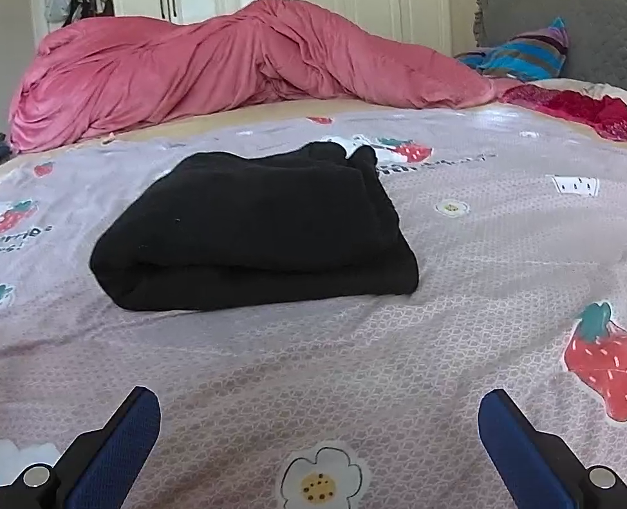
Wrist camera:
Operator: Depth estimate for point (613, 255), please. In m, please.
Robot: About 0.246 m.
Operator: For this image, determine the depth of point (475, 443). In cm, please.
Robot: Estimated at 12.8 cm.
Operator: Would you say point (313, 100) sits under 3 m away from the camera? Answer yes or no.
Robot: Yes
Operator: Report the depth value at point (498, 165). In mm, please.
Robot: It's roughly 447 mm from the lens.
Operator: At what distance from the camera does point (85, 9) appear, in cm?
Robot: Somewhere near 242.0 cm.
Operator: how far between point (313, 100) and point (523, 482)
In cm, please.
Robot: Roughly 129.6 cm in a straight line.
